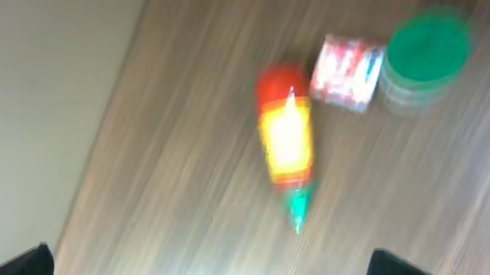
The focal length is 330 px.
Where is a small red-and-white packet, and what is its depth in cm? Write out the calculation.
Pixel: (348, 65)
Endpoints: (317, 63), (378, 80)
Size in pixels = √((378 − 317)² + (80 − 63)²) = 63 px
Actual size ≈ 7.2 cm
Distance from the camera = focal length × actual size / size in pixels = 330 × 7.2 / 63 = 37.7 cm
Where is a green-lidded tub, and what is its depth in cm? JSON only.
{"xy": [424, 49], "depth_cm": 29.9}
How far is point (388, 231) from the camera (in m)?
0.368
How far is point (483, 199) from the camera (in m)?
0.336
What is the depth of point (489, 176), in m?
0.336
